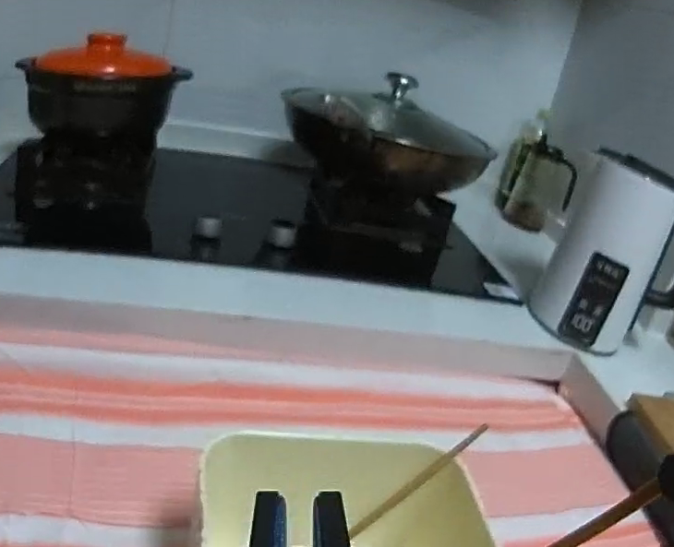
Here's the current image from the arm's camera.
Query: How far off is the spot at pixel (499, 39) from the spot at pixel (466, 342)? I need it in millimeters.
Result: 730 mm.
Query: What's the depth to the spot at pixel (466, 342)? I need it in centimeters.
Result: 62.4 cm.
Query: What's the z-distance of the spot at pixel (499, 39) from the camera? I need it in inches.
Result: 41.7 in.
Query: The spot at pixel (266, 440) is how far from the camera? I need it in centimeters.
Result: 31.6 cm.
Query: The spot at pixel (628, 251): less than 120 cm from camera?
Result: Yes.
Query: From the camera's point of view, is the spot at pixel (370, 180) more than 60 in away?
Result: No.
